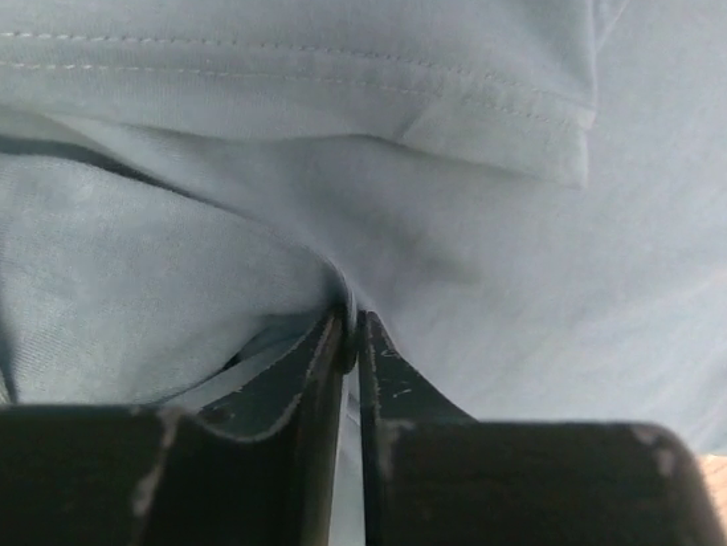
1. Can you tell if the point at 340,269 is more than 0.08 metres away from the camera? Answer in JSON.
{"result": true}
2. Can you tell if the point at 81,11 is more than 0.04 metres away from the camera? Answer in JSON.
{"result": true}
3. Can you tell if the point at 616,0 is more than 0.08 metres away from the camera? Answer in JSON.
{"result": true}
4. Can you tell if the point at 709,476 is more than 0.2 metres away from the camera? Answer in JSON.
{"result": true}
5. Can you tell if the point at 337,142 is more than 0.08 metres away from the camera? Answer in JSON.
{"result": true}
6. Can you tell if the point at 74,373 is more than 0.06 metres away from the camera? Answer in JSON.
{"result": true}
